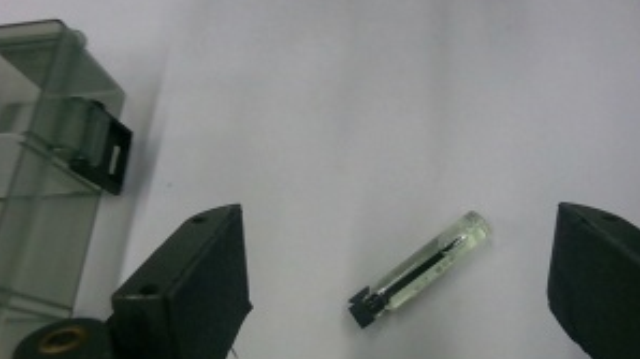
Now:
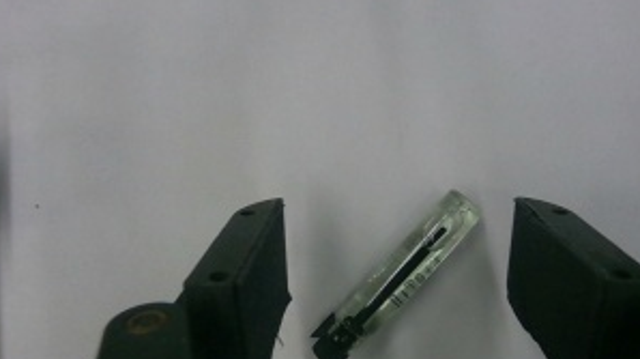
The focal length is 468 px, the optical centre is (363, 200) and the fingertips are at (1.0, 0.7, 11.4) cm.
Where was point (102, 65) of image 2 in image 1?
[236, 99]
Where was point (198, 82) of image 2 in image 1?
[300, 118]
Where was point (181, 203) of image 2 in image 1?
[271, 195]
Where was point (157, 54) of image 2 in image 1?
[275, 97]
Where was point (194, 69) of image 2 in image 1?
[299, 109]
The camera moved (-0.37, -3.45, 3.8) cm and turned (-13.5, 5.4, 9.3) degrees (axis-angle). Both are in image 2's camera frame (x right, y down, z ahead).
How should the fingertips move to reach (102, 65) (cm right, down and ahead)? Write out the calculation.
In image 1: (236, 99)
Lens distortion: small
Without the rotation = (236, 99) rotated by (13.5, -5.4, -9.3) degrees = (149, -1)
Parallax in y = -1 − 65 = -66 px
Pixels from centre = -1 − 200 = -201 px
Depth = (focal length × move down − pixels from centre × move ahead) / parallax = (468 × (-3.45) − (-201) × 3.8) / (-66) = (-1614.6 − (-763.8)) / (-66) = -850.8 / (-66) = 12.9 cm
Right of the camera = (x − centre x) × depth / focal length = (102 − 363) × 12.9 / 468 = -7.2 cm
Down from the camera = (y − centre y) × depth / focal length = (65 − 200) × 12.9 / 468 = -3.7 cm
From the fingertips = (right, down, depth) − fingertips = (-7.2, -3.7, 12.9) − (1.0, 0.7, 11.4) = (-8.2, -4.4, 1.5) cm
Is that point where the fingertips would close? no
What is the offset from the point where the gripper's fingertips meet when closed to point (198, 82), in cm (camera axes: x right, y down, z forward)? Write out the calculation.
In image 1: (300, 118)
Lens distortion: small
Without the rotation = (300, 118) rotated by (13.5, -5.4, -9.3) degrees = (225, 11)
Parallax in y = 11 − 82 = -71 px
Pixels from centre = 11 − 200 = -189 px
Depth = (focal length × move down − pixels from centre × move ahead) / parallax = (468 × (-3.45) − (-189) × 3.8) / (-71) = (-1614.6 − (-718.2)) / (-71) = -896.4 / (-71) = 12.6 cm
Right of the camera = (x − centre x) × depth / focal length = (198 − 363) × 12.6 / 468 = -4.4 cm
Down from the camera = (y − centre y) × depth / focal length = (82 − 200) × 12.6 / 468 = -3.2 cm
From the fingertips = (right, down, depth) − fingertips = (-4.4, -3.2, 12.6) − (1.0, 0.7, 11.4) = (-5.4, -3.9, 1.2) cm
Is that point where the fingertips would close? no
